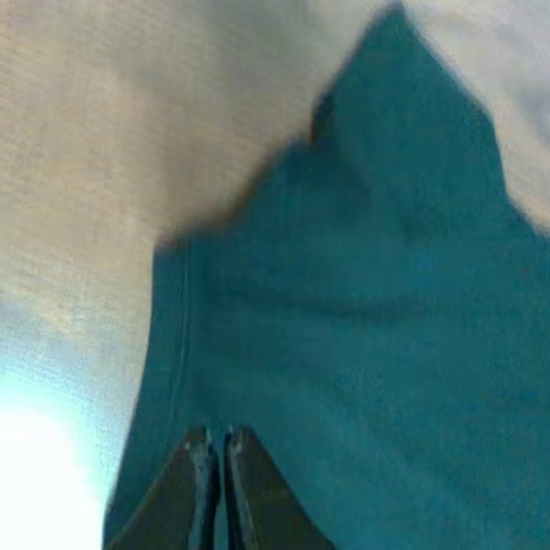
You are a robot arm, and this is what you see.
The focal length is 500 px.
* **range to the bluer garment at x=459, y=373 from gripper tips:** 10.4 inches
